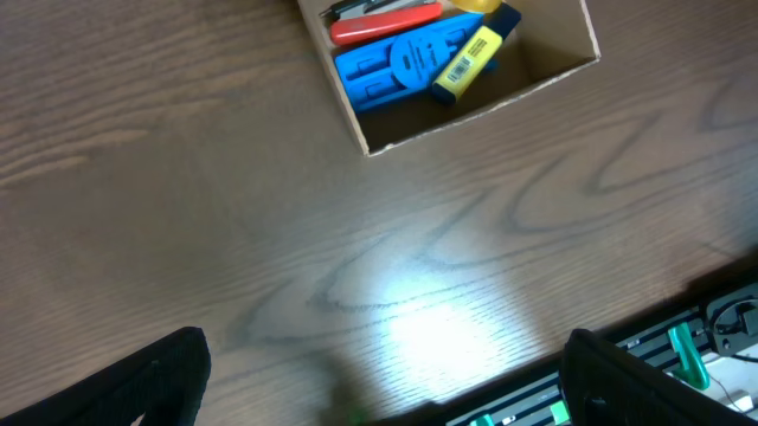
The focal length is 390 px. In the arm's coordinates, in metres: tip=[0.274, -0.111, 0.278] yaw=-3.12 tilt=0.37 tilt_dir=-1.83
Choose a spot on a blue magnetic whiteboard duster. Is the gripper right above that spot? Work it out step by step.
Blue magnetic whiteboard duster: at (391, 69)
Where the gripper would land: (350, 216)
Error right in the picture ≈ 0.036 m
Error up in the picture ≈ 0.134 m
Picture right, in the arm's axes = (cos(yaw), sin(yaw)) = (cos(-3.12), sin(-3.12)) = (-1.000, -0.022)
Picture up, in the arm's axes = (-sin(yaw), cos(yaw)) = (0.022, -1.000)
Move = error right × picture right + error up × picture up = 0.036 × (-1.000, -0.022) + 0.134 × (0.022, -1.000) = (-0.033, -0.135) m
New position = tip + move = (0.274, -0.111) + (-0.033, -0.135) = (0.241, -0.246) m
Length of the move = √((-0.033)² + (-0.135)²) = 0.139 m
Lined up (within 0.02 m)? 0.139 ≥ 0.02, so no
